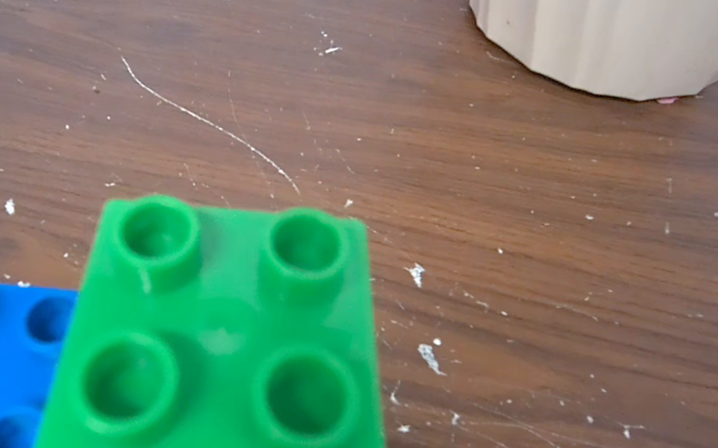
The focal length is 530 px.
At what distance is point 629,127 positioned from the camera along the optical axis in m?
0.327

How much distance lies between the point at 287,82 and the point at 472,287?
0.497 ft

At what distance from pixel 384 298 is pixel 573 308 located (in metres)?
0.077

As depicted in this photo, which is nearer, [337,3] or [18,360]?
[18,360]

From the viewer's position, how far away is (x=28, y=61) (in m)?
0.284

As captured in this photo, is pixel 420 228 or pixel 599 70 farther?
pixel 599 70

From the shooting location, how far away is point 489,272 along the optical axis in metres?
0.246

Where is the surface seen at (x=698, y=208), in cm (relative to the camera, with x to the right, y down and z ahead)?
(15.3, -0.5, 29.3)

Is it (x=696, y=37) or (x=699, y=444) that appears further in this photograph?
(x=696, y=37)

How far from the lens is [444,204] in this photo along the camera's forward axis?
0.879 ft

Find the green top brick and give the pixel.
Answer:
(213, 355)

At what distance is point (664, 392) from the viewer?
0.224 m

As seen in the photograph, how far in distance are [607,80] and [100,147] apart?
0.897 feet

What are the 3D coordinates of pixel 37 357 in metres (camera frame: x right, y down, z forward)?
(-0.044, 0.017, 0.064)

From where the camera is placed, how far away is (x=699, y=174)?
0.309 meters

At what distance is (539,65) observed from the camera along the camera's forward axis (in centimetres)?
33.7

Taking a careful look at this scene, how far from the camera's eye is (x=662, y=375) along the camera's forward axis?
22.9cm

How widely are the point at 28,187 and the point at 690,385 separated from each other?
0.945ft
